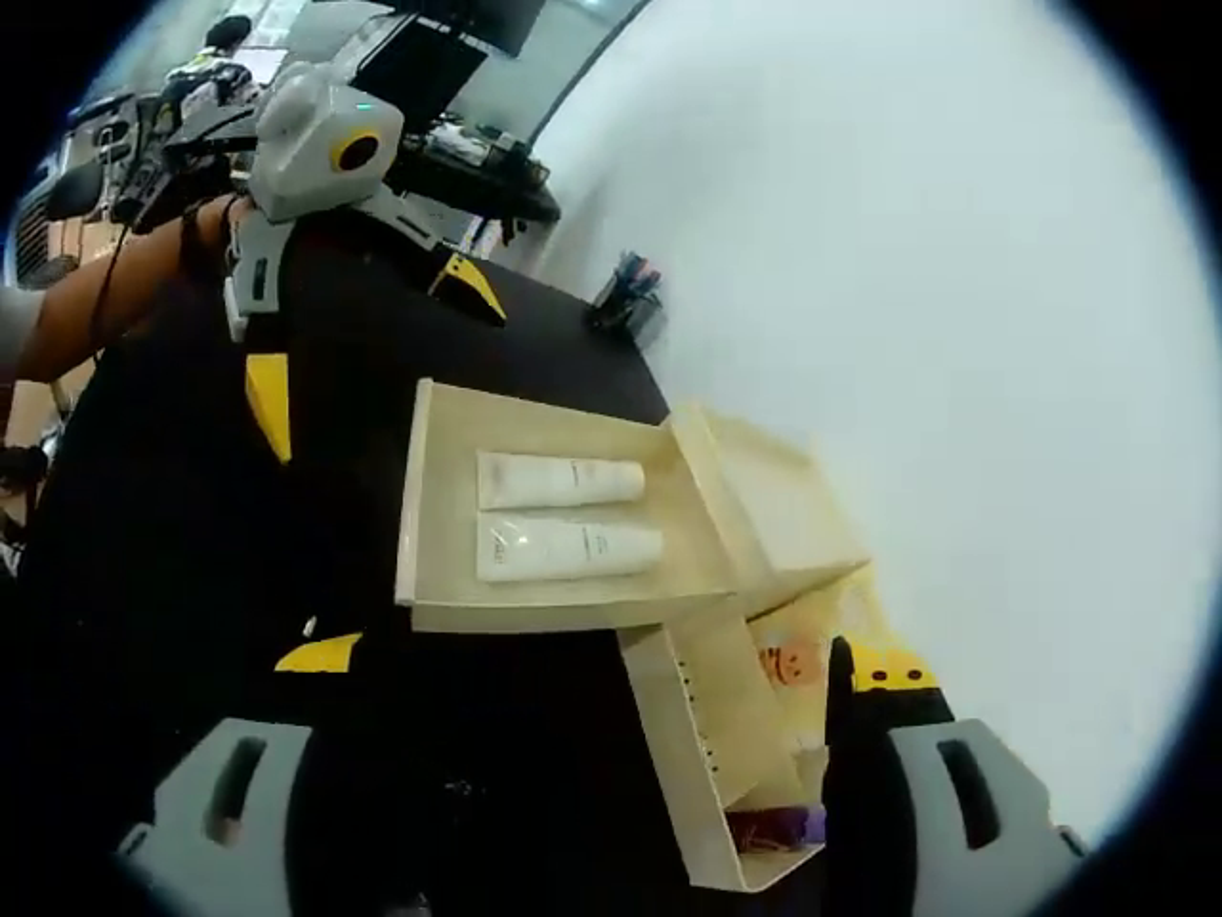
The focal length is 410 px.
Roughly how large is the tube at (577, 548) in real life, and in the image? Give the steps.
True size ≈ 11.3 cm
Opposite edges: (478, 548), (663, 548)
Size in pixels = 663 - 478 = 185 px
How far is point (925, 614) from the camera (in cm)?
26.1
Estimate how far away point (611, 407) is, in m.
0.501
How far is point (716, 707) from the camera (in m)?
0.269
